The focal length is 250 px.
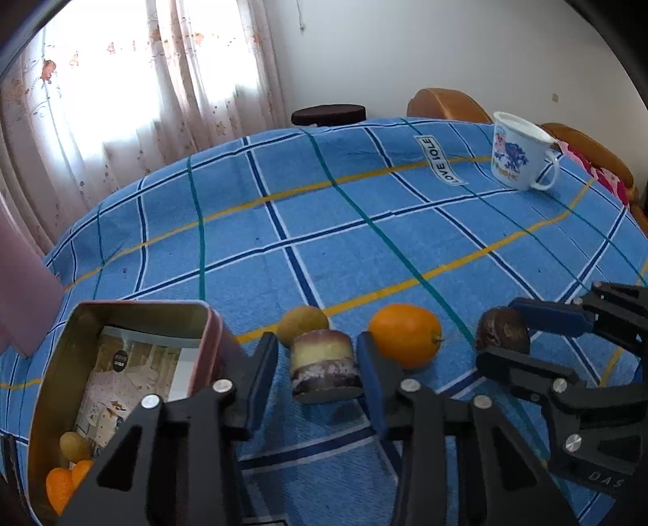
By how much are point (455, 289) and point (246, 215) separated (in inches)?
8.21

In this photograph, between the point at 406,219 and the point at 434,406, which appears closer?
the point at 434,406

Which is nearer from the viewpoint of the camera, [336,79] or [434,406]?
[434,406]

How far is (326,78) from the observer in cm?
174.0

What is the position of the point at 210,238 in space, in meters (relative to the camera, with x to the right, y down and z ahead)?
(-0.106, -0.038, 0.231)

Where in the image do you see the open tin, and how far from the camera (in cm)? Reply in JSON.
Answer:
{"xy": [134, 311], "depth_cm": 12.8}

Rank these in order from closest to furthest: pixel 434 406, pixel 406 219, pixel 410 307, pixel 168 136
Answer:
pixel 434 406
pixel 410 307
pixel 406 219
pixel 168 136

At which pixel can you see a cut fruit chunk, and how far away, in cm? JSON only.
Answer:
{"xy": [324, 365], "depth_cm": 10.2}

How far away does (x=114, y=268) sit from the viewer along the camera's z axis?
0.734 ft

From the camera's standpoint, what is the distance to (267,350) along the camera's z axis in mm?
101

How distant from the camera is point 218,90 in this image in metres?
1.16

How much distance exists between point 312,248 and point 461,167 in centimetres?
26.2

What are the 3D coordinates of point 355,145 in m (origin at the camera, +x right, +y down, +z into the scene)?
(0.047, -0.160, 0.269)

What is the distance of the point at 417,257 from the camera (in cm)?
18.1

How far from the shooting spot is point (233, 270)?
0.20 m

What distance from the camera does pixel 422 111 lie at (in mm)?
1186

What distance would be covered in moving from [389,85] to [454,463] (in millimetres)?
2491

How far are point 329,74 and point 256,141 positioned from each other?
2221 millimetres

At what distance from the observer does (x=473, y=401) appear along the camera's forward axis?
6.2 centimetres

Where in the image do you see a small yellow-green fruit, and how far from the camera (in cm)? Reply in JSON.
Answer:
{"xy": [304, 320], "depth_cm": 12.7}
